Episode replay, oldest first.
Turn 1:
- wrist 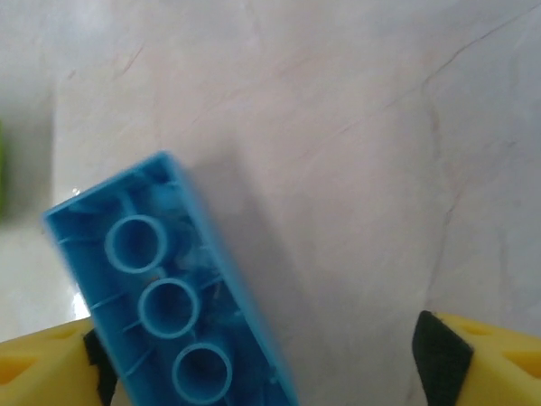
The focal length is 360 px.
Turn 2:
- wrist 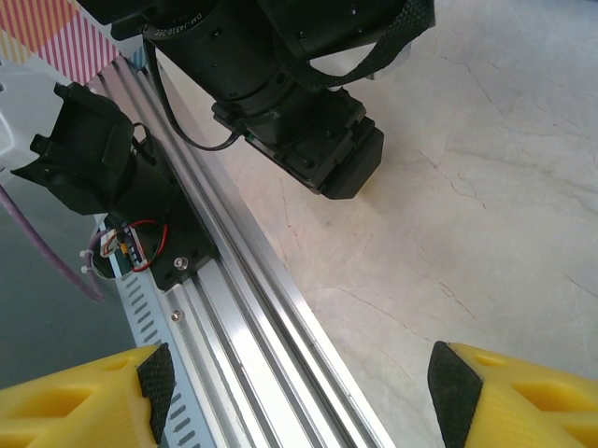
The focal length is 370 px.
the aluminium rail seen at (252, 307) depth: 31.8 cm
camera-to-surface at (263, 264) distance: 32.9 cm
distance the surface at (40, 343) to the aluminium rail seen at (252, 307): 26.7 cm
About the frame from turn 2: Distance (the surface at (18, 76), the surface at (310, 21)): 21.9 cm
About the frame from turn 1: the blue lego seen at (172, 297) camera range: 8.9 cm
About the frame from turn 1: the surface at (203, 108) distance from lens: 10.4 cm
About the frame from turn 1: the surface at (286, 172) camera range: 10.3 cm
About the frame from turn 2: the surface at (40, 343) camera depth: 40.3 cm
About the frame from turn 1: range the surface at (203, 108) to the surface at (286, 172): 3.1 cm
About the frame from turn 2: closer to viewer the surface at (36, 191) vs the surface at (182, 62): the surface at (182, 62)
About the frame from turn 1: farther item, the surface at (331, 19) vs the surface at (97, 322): the surface at (331, 19)
